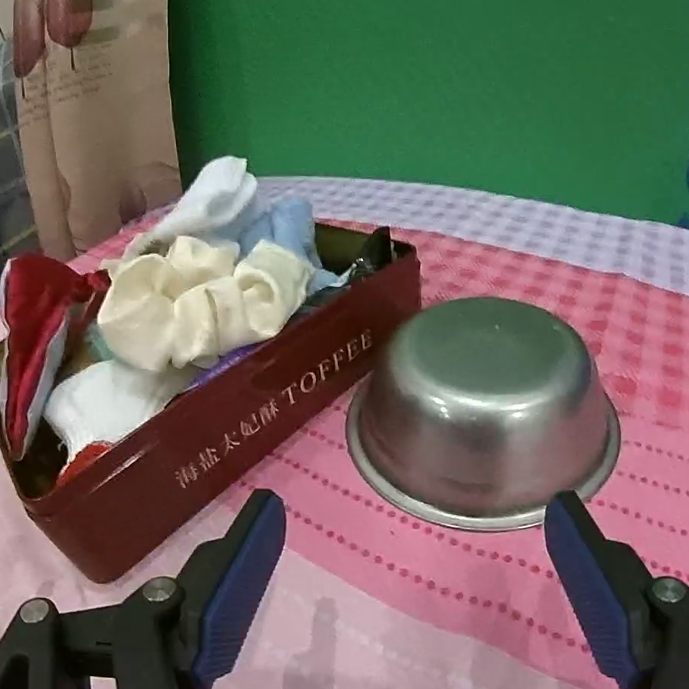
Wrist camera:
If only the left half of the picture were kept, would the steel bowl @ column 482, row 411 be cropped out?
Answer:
yes
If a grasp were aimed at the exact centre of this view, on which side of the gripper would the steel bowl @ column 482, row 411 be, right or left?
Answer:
right
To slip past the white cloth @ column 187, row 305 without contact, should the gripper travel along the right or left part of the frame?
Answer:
right
